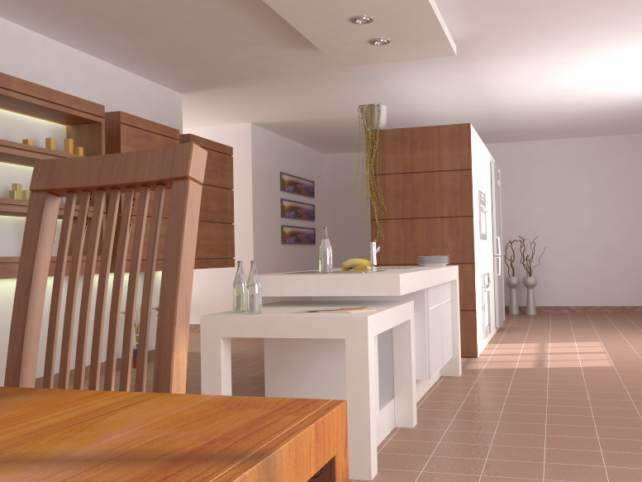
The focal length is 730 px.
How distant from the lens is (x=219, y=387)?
3.11 meters

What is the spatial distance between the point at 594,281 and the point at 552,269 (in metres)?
0.59

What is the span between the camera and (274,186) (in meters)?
9.43

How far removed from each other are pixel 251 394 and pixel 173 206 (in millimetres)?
3858

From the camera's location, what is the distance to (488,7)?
189 inches

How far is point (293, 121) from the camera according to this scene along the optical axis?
868cm

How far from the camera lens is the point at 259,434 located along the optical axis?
623 millimetres

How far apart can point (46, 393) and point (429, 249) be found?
18.6ft

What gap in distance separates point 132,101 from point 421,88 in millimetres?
2737

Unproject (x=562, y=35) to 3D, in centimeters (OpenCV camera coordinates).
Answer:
(181, -154, 547)

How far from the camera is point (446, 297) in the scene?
505 cm

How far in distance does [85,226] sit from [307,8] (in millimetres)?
3443

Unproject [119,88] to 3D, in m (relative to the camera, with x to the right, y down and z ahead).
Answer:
(-1.68, -1.27, 6.08)

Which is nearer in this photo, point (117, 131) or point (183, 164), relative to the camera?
point (183, 164)

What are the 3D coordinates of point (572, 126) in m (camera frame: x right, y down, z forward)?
(3.27, -1.49, 9.52)

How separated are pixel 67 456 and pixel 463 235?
19.3 feet

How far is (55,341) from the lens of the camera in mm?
1158

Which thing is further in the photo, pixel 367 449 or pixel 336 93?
pixel 336 93

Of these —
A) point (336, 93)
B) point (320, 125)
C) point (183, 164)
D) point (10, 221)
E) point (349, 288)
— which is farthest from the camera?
point (320, 125)

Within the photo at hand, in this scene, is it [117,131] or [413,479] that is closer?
[413,479]

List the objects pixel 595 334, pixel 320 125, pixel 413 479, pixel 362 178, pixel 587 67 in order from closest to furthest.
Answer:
1. pixel 413 479
2. pixel 587 67
3. pixel 595 334
4. pixel 320 125
5. pixel 362 178

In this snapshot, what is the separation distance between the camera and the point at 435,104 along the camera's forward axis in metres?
7.89

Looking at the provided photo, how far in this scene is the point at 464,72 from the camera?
6511 mm
